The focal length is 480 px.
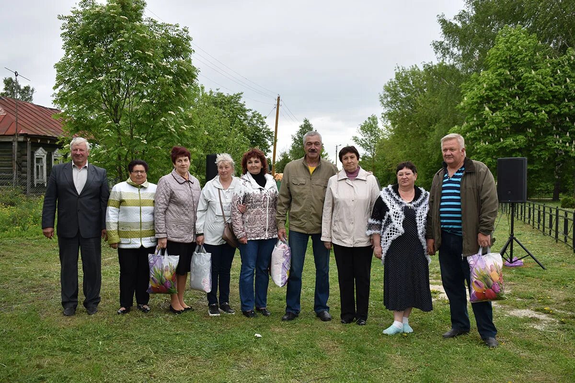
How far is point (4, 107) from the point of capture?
22.8 metres

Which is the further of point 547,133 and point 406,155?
point 406,155

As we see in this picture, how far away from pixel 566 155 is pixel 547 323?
24.9 meters

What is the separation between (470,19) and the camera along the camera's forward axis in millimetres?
28031

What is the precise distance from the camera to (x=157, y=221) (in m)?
5.08

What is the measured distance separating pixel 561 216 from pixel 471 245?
945 cm

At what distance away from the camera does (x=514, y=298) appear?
6.40 meters

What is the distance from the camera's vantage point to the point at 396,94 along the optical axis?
149 feet

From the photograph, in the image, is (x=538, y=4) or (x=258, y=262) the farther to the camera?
(x=538, y=4)

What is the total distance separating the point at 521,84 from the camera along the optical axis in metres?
27.0

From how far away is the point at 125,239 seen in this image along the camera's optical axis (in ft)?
16.7

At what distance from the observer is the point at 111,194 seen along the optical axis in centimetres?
510

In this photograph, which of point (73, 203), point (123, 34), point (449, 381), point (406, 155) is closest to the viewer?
point (449, 381)

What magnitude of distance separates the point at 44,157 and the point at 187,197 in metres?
20.2

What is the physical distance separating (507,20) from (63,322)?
95.0ft

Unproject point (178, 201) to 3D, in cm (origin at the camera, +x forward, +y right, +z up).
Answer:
(517, -117, -11)

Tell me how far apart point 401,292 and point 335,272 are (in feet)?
13.9

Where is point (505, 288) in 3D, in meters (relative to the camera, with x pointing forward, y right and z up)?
(7.00, 3.19, -1.43)

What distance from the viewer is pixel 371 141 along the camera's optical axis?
210 feet

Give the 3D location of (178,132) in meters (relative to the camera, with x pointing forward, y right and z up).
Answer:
(11.74, -2.66, 1.45)

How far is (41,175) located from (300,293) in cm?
2122

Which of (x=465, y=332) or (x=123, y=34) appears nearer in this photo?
(x=465, y=332)

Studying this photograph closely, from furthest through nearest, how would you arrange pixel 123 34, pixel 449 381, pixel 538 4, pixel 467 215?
pixel 538 4 → pixel 123 34 → pixel 467 215 → pixel 449 381
